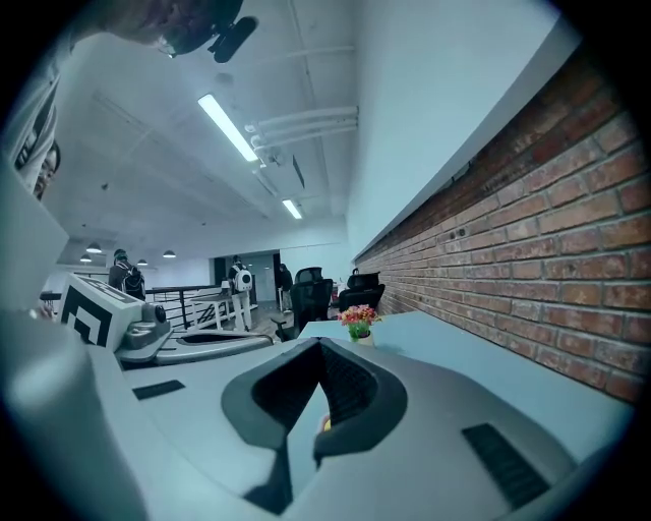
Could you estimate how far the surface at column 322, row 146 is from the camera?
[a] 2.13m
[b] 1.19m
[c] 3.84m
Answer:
a
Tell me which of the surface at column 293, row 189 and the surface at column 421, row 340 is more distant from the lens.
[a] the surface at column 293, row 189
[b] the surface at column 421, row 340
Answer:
a
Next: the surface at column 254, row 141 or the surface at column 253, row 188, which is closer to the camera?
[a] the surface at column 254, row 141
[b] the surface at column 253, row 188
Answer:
a
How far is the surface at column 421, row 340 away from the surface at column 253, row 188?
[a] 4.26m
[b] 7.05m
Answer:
a
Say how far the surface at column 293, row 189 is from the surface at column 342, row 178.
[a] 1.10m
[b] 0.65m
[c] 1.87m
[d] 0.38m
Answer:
a
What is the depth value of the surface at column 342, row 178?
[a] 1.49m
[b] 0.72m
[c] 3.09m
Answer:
c
